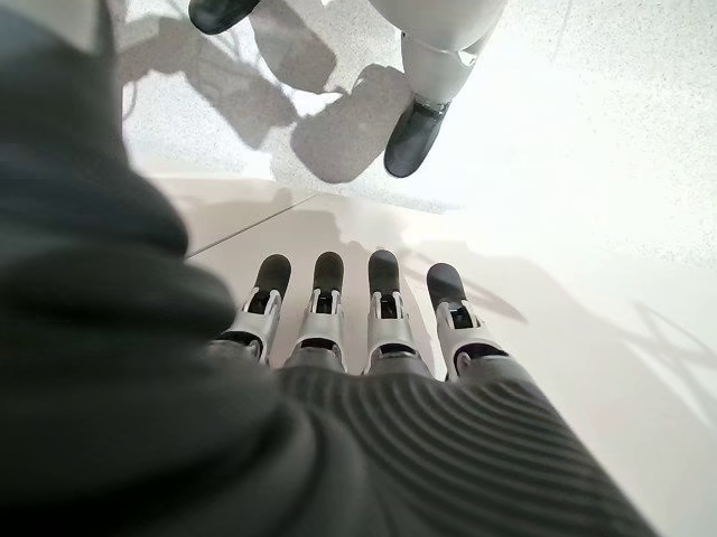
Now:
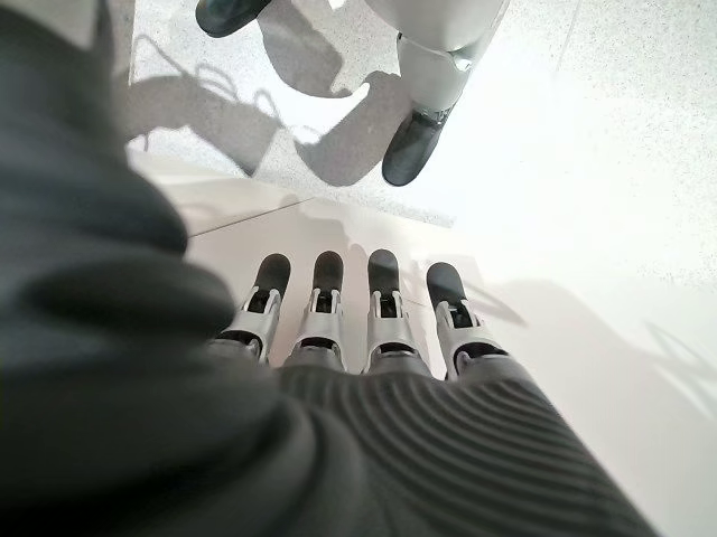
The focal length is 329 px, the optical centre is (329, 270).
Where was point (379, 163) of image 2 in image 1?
[380, 155]
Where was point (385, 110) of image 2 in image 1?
[385, 101]
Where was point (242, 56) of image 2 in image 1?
[237, 53]
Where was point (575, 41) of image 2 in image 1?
[572, 25]
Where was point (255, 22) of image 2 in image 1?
[248, 19]
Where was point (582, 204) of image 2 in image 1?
[582, 187]
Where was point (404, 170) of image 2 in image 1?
[407, 161]
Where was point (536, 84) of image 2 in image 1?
[534, 69]
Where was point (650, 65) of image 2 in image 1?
[646, 46]
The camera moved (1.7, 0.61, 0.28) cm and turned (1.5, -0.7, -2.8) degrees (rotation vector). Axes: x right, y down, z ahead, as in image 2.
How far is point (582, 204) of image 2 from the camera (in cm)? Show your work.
Match in image 1: (582, 187)
Lens distortion: small
Corrected for the turn = (582, 187) rotated by (-1.5, 0.7, 2.8) degrees = (591, 208)
Parallax in x = 591 − 582 = 9 px, too small to triangulate
Estimated depth ≈ 51.7 cm
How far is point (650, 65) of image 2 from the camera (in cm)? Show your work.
Match in image 1: (646, 46)
Lens distortion: too large to triangulate
Estimated depth ≈ 44.7 cm
